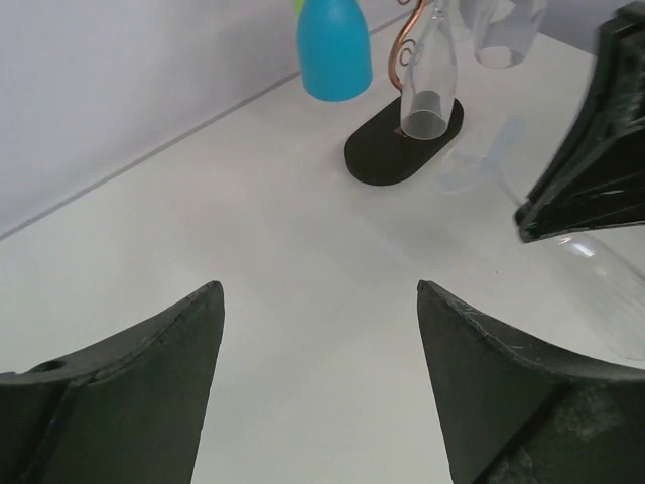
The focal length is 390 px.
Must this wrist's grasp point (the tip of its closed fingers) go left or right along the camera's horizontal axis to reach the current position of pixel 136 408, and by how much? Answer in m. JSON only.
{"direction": "left", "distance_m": 0.037}

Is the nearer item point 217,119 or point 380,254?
point 380,254

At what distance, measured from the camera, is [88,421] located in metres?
0.064

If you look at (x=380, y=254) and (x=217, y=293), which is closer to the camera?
(x=217, y=293)

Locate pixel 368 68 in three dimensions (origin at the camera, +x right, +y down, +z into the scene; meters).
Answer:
(0.047, -0.190, 0.425)

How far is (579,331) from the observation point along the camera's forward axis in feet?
1.397

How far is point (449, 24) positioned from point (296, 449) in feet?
1.463

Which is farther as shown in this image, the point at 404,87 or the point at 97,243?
the point at 97,243

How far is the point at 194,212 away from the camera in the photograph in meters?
0.604

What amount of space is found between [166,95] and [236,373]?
48.8 centimetres

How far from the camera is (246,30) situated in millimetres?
680

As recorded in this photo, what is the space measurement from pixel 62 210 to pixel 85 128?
0.141 m

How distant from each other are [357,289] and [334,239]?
8.3cm

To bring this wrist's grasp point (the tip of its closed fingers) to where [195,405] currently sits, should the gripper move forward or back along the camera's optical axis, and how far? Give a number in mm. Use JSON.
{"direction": "back", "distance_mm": 34}

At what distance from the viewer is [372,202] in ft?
1.852

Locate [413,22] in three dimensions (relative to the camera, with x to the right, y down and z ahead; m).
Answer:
(0.106, -0.263, 0.466)

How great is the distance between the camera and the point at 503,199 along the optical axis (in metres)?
0.535

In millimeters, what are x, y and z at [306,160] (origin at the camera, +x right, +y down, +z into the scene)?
(-30, -131, 629)

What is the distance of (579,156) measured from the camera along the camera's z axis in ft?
0.704

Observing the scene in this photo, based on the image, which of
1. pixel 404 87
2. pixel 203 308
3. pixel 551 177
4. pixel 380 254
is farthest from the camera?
pixel 380 254

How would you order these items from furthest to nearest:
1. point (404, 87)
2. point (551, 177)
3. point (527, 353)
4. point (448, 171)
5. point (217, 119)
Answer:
1. point (217, 119)
2. point (448, 171)
3. point (404, 87)
4. point (551, 177)
5. point (527, 353)

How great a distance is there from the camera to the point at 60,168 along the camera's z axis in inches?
25.36

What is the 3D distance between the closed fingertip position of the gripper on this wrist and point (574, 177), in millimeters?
166

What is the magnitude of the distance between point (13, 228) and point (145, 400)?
2.461 feet

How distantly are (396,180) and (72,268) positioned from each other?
19.57 inches

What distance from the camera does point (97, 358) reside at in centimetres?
7.9

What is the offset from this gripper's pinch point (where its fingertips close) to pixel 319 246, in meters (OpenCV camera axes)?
(-0.005, -0.013, 0.386)
